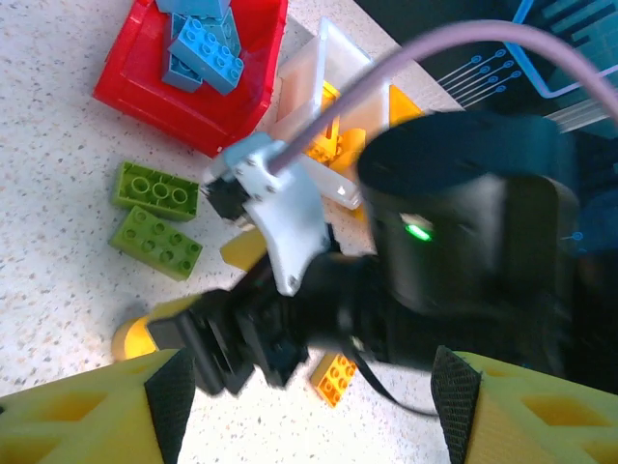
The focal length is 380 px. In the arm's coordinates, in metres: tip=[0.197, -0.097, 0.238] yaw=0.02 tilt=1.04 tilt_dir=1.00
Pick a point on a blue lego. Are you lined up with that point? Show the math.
Blue lego: pixel (196, 47)
Where the gripper would land if lowered vertically: (82, 361)
Gap right in the image ~ 0.030 m
Gap up in the image ~ 0.259 m
Image right, in the arm's axes = (cos(yaw), sin(yaw)) = (cos(0.02), sin(0.02)) = (1.000, 0.020)
Image up, in the arm's axes = (-sin(yaw), cos(yaw)) = (-0.020, 1.000)
Move = gap right * image right + gap up * image up = 0.030 * (1.000, 0.020) + 0.259 * (-0.020, 1.000) = (0.025, 0.260) m
Target = tip + move = (0.197, -0.097) + (0.025, 0.260) = (0.222, 0.163) m
Distance to move = sqrt(0.025**2 + 0.260**2) = 0.261 m
Lined up (within 0.02 m)? 0.261 >= 0.02, so no
